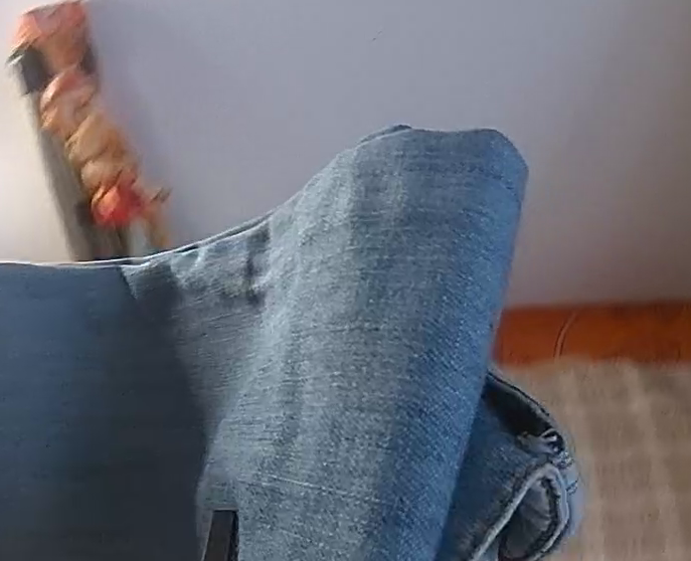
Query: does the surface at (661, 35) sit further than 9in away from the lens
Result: yes
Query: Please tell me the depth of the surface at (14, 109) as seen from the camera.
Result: 18.0in
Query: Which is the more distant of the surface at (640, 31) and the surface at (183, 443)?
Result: the surface at (640, 31)
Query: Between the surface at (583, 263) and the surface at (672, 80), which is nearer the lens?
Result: the surface at (672, 80)
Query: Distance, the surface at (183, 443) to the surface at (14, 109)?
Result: 17.0in
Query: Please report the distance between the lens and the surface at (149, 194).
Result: 18.2in
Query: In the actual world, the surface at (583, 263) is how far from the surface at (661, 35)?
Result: 7.9in
